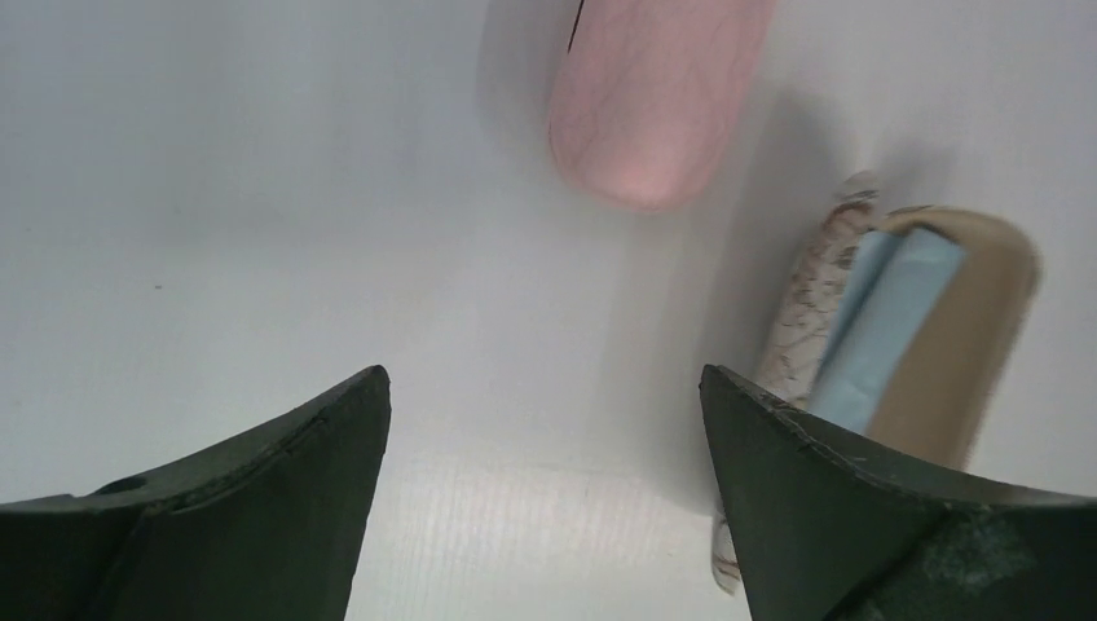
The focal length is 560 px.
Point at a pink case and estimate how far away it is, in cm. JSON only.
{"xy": [660, 61], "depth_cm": 16.6}
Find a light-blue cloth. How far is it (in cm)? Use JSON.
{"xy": [877, 326], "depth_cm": 21.6}
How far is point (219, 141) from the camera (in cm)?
18.3
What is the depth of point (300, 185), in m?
0.19
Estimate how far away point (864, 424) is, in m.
0.22
